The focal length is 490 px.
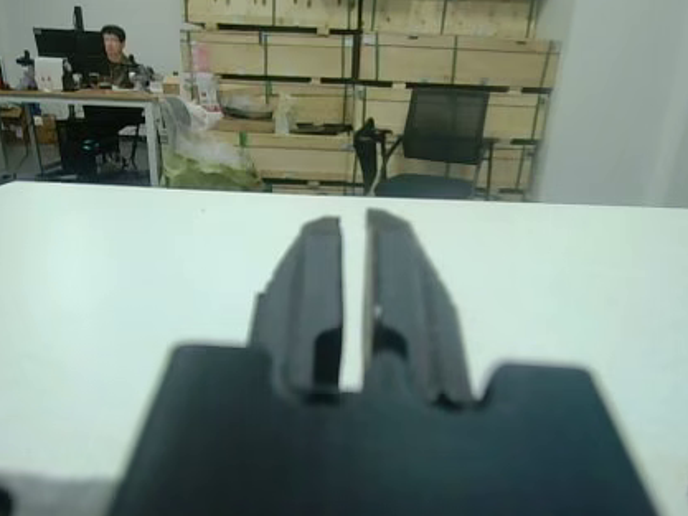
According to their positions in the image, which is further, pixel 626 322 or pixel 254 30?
pixel 254 30

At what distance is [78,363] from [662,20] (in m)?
3.319

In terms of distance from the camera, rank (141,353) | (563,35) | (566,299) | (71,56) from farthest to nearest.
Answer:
1. (71,56)
2. (563,35)
3. (566,299)
4. (141,353)

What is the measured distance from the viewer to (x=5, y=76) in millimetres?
3544

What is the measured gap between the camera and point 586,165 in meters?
2.957

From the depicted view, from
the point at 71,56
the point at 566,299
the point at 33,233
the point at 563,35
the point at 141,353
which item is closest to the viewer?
the point at 141,353

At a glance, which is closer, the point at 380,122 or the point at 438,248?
the point at 438,248

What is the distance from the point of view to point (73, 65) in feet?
11.781

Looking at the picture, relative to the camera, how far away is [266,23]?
3359 mm

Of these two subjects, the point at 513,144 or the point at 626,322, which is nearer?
the point at 626,322

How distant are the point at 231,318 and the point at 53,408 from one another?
0.408 feet

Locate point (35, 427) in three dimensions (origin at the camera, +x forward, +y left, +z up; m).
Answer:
(0.240, 0.152, -0.084)

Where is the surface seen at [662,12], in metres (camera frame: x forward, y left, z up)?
(2.624, -1.740, 1.345)

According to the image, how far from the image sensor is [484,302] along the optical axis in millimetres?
394

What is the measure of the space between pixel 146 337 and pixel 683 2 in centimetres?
332.4

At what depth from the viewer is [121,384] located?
0.274 metres

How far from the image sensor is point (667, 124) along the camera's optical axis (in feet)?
9.168

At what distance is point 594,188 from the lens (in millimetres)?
2985

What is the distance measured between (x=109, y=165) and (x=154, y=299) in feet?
12.469

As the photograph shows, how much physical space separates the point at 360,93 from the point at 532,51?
1107 millimetres

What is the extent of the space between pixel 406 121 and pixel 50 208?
270.8 cm

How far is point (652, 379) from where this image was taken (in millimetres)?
297

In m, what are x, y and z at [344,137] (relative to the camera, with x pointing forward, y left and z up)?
(3.184, 0.000, 0.786)
